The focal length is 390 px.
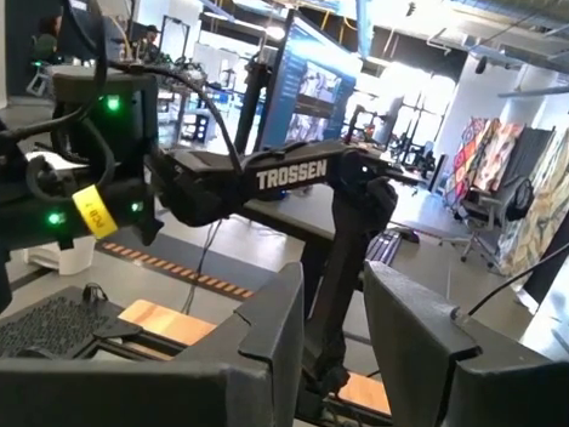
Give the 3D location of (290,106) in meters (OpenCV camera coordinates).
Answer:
(0.019, -0.314, 1.156)

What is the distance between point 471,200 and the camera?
185.40 inches

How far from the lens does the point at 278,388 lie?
67 millimetres

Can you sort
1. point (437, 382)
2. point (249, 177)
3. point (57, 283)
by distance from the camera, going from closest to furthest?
point (437, 382), point (249, 177), point (57, 283)

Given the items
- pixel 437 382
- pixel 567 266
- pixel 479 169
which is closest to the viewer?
pixel 437 382

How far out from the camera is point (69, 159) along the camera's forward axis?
12.02 inches

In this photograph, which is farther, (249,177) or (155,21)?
(155,21)

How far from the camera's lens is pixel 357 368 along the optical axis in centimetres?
212.5

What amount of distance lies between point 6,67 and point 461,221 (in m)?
5.691

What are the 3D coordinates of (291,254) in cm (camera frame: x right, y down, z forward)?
(6.5, 35.1, 339.3)

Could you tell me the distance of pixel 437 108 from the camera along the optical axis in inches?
203.08

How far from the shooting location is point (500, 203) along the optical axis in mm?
4319

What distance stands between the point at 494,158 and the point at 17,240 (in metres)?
5.168

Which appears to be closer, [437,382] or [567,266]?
[437,382]

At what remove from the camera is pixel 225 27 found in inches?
203.42

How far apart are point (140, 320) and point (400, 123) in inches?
197.50

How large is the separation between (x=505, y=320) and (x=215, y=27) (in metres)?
4.730

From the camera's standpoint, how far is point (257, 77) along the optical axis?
3.844ft

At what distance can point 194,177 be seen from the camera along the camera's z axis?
0.342m

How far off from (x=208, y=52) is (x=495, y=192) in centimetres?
394.7

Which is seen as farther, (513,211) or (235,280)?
(513,211)

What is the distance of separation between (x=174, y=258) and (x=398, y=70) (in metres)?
3.963

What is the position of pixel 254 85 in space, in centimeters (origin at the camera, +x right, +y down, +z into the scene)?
(-8.9, -38.1, 117.8)
